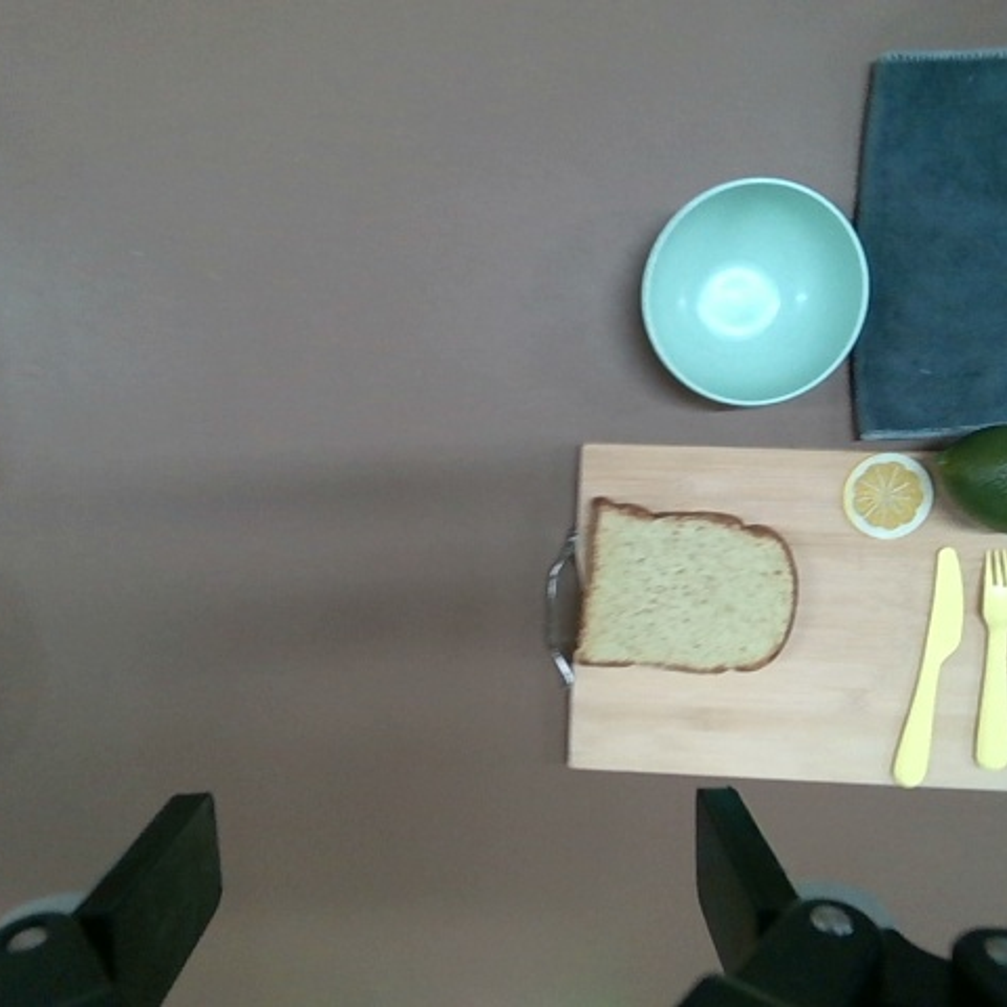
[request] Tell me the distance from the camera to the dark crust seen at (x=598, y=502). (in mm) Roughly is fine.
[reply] 556
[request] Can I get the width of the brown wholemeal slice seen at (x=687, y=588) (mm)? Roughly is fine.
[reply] 144
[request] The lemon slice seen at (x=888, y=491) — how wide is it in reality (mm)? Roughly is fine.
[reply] 58
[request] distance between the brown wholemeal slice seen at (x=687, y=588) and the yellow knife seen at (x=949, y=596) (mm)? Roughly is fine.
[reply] 181
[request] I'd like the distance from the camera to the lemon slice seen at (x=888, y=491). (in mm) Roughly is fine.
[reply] 539
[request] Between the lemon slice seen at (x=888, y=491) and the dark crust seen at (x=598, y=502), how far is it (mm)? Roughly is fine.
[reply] 193
